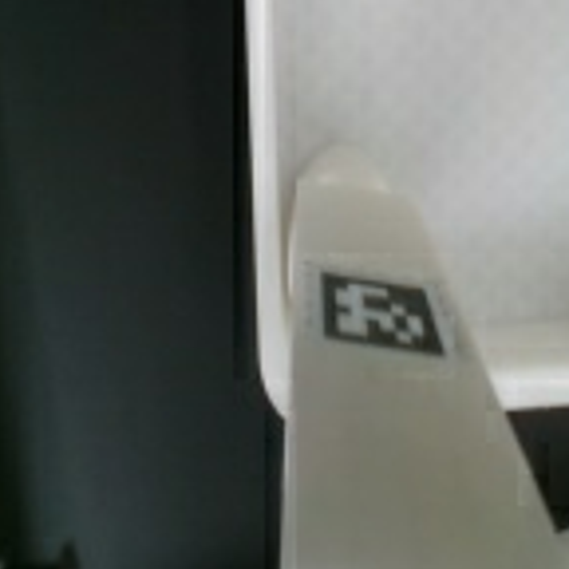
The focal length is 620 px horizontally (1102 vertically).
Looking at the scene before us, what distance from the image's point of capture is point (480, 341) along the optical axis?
0.632 feet

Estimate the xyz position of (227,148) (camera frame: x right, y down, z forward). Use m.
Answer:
(-0.018, -0.024, 0.199)

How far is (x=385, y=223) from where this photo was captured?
0.147m

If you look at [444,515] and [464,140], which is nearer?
[444,515]

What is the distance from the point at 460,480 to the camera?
0.079 meters

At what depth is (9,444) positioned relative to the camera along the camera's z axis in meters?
0.215

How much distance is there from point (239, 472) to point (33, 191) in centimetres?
8.5

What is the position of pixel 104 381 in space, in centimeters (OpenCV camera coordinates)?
(-6.0, 1.8, 21.2)

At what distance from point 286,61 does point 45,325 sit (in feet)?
0.308

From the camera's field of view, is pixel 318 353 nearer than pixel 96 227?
Yes

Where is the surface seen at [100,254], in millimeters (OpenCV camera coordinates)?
(-60, -5, 205)

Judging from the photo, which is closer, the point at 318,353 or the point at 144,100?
the point at 318,353

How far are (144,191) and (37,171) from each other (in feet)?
0.111

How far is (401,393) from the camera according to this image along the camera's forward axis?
9.3 cm

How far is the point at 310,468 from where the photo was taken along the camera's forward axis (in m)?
0.079

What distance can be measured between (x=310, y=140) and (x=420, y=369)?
0.103 metres

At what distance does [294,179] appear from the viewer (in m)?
0.197

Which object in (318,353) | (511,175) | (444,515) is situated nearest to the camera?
(444,515)

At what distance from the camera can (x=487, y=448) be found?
8.4cm

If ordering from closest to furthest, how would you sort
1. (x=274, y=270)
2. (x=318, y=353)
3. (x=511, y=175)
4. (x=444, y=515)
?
(x=444, y=515) → (x=318, y=353) → (x=274, y=270) → (x=511, y=175)

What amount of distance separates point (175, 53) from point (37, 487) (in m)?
0.097

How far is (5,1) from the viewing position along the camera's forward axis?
194mm

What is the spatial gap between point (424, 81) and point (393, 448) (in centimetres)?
12.3
